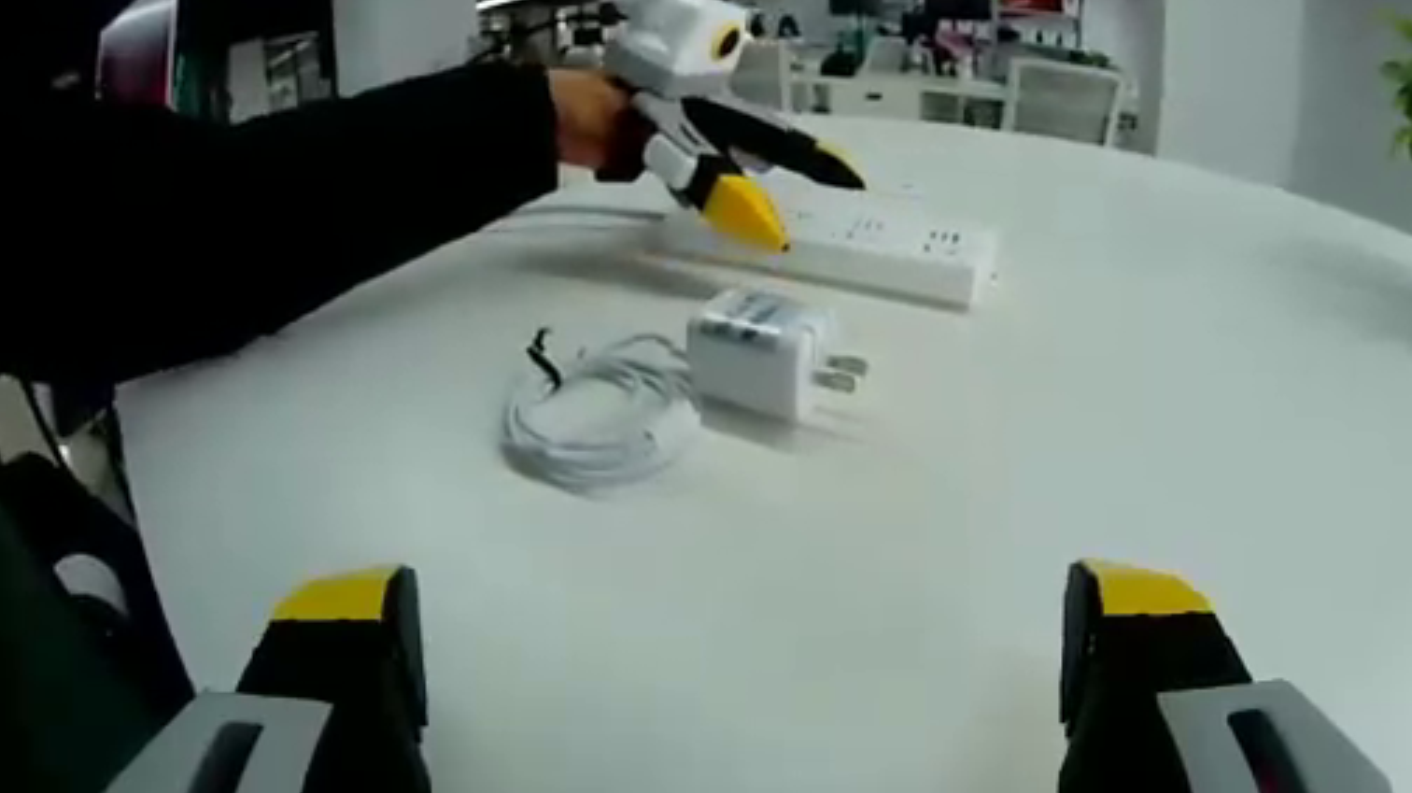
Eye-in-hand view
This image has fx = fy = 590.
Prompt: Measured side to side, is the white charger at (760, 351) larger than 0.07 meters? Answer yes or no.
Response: no

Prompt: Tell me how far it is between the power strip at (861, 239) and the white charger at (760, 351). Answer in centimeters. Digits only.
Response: 14.6

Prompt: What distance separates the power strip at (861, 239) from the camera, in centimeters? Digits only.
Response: 33.0

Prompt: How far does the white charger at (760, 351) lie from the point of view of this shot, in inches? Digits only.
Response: 8.3

